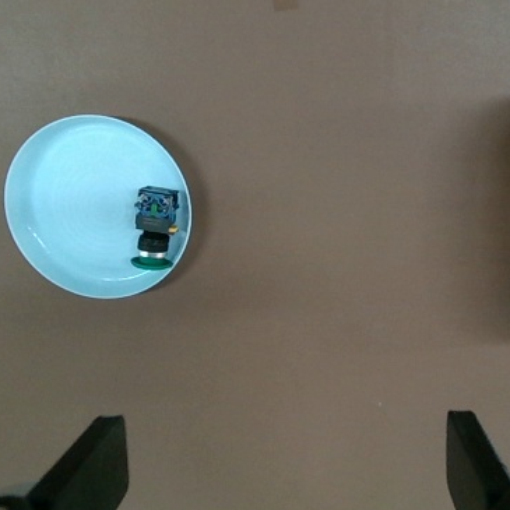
Input: Teleop here, how wide is the blue plate so I can set the jaws?
Output: around 7.2 in
